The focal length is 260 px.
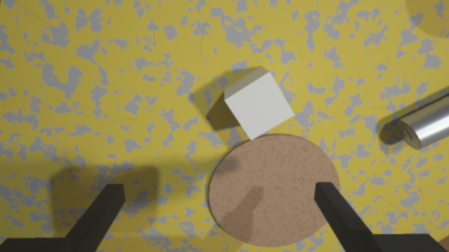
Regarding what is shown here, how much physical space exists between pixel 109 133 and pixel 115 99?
24 mm

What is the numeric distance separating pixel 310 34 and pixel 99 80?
12.9 centimetres

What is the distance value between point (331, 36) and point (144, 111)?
4.75 inches

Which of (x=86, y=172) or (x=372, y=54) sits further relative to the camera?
(x=86, y=172)

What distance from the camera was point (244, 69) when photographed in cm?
15.5

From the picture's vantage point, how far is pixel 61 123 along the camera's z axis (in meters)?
0.17

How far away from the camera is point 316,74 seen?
0.16 m

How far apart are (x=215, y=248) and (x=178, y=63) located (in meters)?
0.14

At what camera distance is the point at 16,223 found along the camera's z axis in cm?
19.1

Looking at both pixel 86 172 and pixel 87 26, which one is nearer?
pixel 87 26

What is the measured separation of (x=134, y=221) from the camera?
0.19 m

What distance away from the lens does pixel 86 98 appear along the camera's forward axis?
16.0 cm

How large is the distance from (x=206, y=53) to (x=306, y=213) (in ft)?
0.43

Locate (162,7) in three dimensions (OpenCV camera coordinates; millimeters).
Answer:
(-34, -67, 143)

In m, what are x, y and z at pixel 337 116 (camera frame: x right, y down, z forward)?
(0.072, -0.006, 0.165)

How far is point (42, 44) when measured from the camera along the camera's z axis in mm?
149

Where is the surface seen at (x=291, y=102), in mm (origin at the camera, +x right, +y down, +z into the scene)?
(42, -15, 162)

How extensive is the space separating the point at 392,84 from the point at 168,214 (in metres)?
0.17

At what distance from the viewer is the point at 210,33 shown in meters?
0.15

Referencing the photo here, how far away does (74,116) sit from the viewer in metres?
0.16

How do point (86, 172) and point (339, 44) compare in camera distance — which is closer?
point (339, 44)
